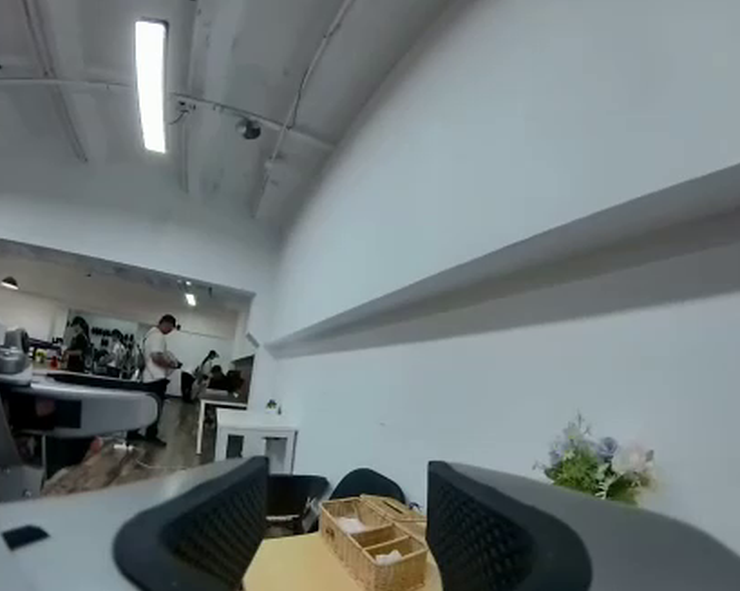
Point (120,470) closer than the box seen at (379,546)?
No

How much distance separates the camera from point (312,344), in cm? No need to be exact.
200 cm.

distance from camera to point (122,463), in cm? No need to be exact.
176 cm from the camera.

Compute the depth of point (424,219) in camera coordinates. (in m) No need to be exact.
Somewhere near 0.91 m.

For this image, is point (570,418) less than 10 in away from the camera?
No

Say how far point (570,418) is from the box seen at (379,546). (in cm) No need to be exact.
That's roughly 50 cm.

